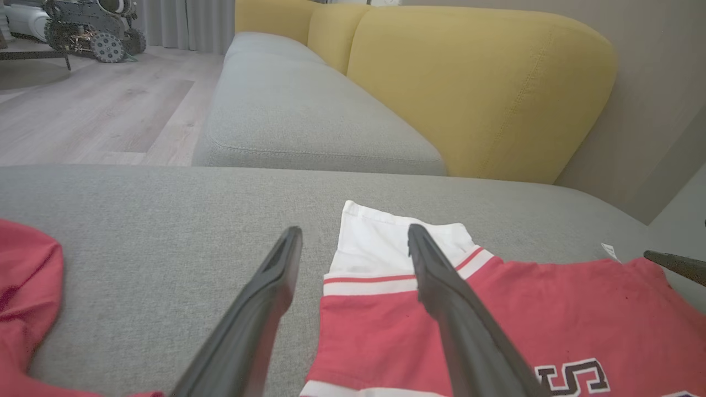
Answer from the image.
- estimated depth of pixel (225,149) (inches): 19.1
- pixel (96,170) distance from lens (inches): 11.6
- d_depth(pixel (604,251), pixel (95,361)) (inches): 8.2
